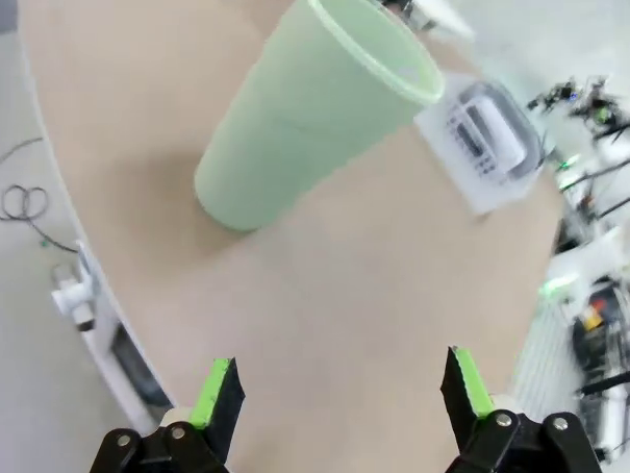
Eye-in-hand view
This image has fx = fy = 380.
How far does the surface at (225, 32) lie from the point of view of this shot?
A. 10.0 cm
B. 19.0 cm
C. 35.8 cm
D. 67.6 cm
C
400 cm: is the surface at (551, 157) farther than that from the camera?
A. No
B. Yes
A
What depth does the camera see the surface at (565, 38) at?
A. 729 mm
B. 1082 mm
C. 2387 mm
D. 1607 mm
C
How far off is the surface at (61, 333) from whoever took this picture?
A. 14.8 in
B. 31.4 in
B
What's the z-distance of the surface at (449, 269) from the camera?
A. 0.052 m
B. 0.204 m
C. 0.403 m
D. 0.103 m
C
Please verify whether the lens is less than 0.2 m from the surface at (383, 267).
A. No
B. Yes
A
